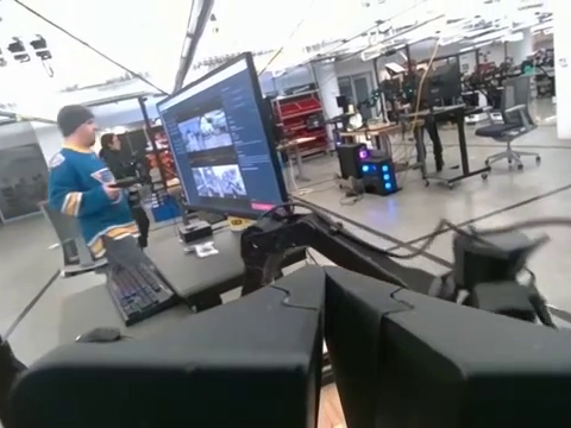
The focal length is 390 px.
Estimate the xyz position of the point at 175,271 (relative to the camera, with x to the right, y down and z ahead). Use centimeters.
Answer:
(-35.3, 18.5, 124.5)

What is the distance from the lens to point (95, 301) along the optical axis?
4.411ft

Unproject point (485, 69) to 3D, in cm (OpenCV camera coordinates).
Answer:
(282.7, -204.1, 544.5)

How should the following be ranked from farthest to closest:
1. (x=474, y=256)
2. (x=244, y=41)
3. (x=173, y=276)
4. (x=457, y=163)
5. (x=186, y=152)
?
(x=457, y=163) → (x=244, y=41) → (x=186, y=152) → (x=173, y=276) → (x=474, y=256)

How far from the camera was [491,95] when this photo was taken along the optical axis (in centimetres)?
540.9

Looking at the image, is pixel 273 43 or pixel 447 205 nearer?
pixel 447 205

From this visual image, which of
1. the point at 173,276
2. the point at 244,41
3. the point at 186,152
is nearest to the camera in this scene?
the point at 173,276

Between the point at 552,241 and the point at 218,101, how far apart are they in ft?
10.050

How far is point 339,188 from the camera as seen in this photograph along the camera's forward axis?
20.074ft

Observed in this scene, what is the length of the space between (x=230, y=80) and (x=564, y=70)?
6110 mm

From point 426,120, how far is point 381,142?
0.676 m

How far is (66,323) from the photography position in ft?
3.974

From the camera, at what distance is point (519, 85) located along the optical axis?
511.7 cm

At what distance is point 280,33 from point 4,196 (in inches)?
163.44

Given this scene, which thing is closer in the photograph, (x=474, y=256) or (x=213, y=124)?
(x=474, y=256)

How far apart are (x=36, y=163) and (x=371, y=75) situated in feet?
15.236

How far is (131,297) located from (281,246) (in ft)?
2.687

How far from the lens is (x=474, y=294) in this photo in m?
0.393

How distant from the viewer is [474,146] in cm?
599.0

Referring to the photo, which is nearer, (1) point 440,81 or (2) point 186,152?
(2) point 186,152

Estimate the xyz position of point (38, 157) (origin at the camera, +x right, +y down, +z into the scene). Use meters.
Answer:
(-3.146, -0.722, 4.923)

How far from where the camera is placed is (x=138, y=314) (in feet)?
3.684

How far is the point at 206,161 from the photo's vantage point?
1275 millimetres
